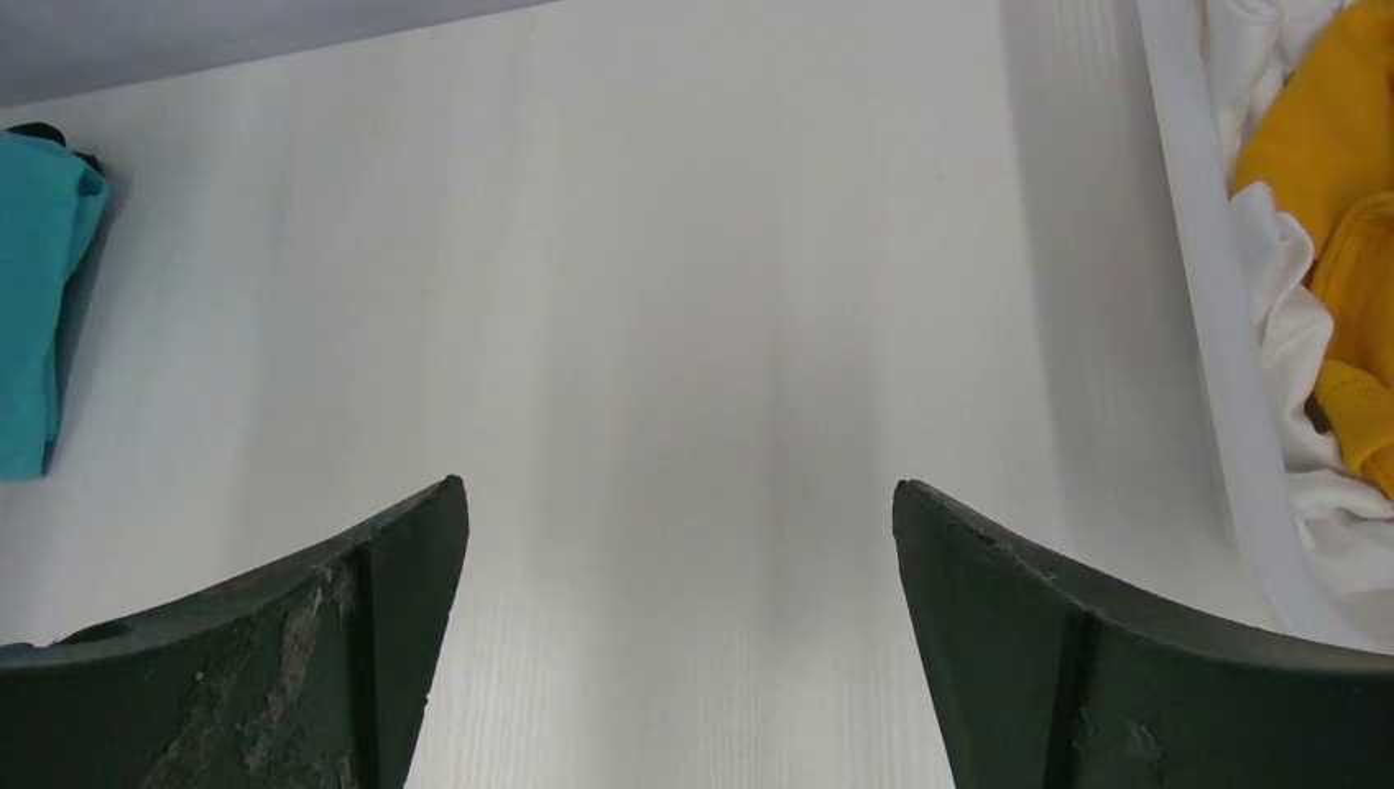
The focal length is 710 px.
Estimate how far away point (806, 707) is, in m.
0.295
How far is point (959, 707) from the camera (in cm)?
11.4
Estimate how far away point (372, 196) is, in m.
0.426
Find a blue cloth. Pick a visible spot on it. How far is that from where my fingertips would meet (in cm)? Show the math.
Where the fingertips would meet: at (678, 497), depth ≈ 14.9 cm
Blue cloth: at (50, 184), depth ≈ 45.6 cm
Forward = object depth − fingertip depth = 45.6 − 14.9 = 30.7 cm
Right of the fingertips ≈ -41.6 cm
Down from the fingertips ≈ -16.0 cm
Straight-line distance = √(forward² + right² + down²) = √(30.7² + (-41.6)² + (-16.0)²) = 54.1 cm
